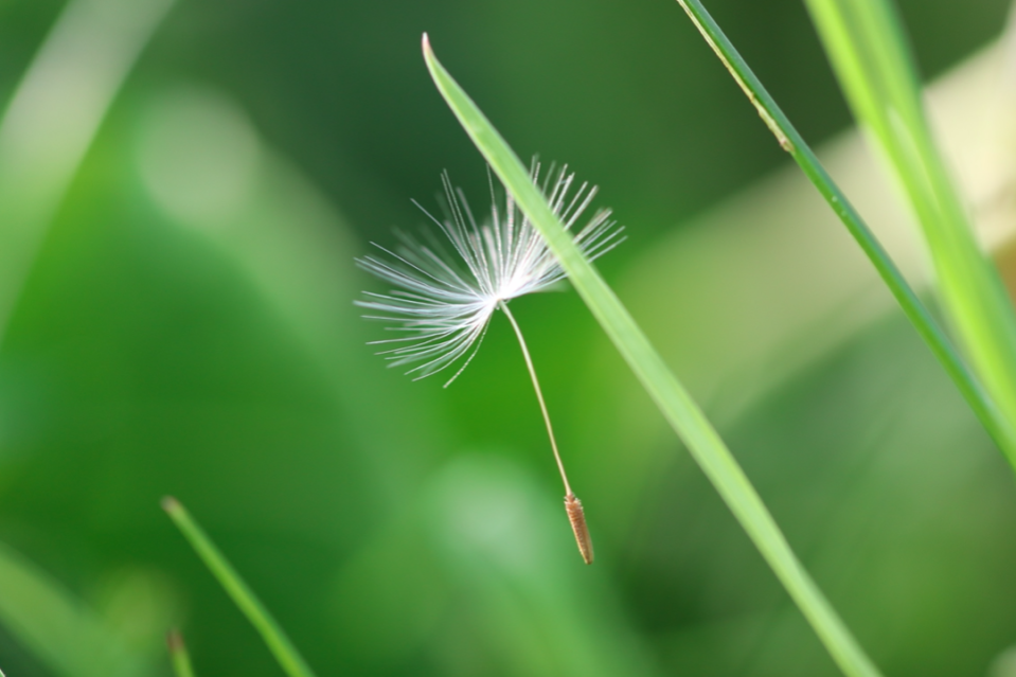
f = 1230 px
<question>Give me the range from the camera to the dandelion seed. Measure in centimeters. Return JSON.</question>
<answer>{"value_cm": 7.0}</answer>
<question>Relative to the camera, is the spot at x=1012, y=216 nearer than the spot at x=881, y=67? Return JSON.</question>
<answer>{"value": false}</answer>
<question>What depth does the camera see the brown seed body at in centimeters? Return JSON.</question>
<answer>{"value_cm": 5.6}</answer>
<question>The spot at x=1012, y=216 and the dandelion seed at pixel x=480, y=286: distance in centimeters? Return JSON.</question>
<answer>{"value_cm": 4.3}</answer>
